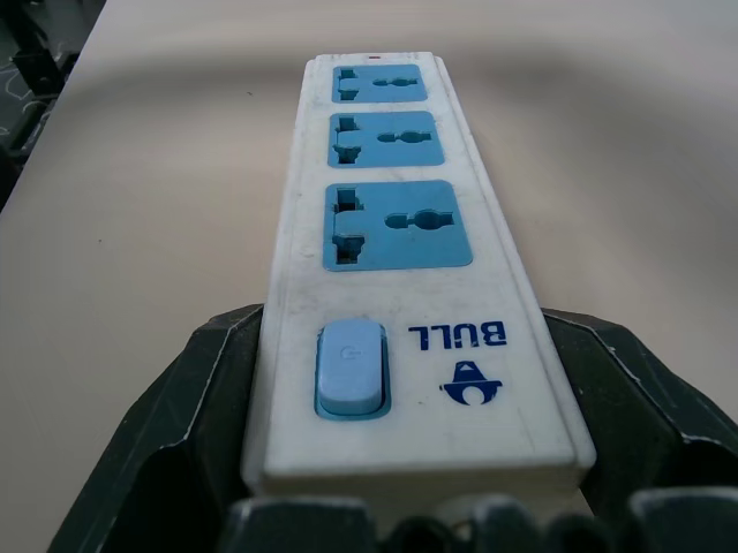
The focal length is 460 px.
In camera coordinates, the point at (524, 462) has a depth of 2.6 inches.
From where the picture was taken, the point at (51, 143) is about 8.2 inches away.
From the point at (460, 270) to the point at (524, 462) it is 1.5 inches.
